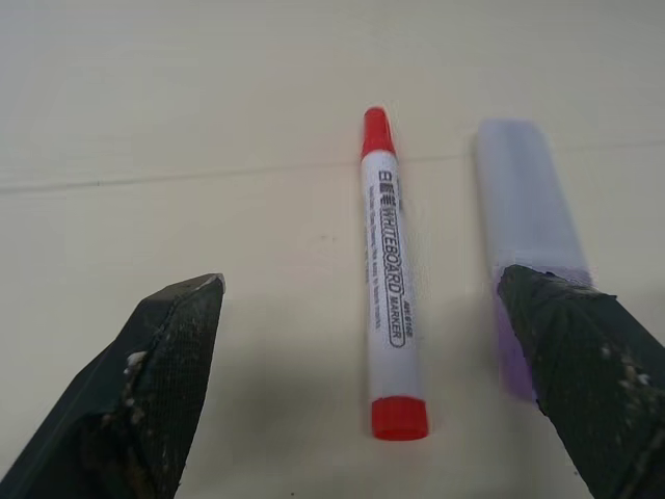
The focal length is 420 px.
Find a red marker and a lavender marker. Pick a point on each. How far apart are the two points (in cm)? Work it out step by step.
Red marker: pixel (391, 272), depth ≈ 12.7 cm
Lavender marker: pixel (524, 225), depth ≈ 13.6 cm
Offset across the image ≈ 4.8 cm
Depth offset = 13.6 - 12.7 = 0.9 cm
Total distance = √(offset across the image² + depth offset²) = √(4.8² + 0.9²) = 4.9 cm
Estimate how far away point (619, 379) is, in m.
0.06
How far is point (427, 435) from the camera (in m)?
0.10
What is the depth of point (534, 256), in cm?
12.7
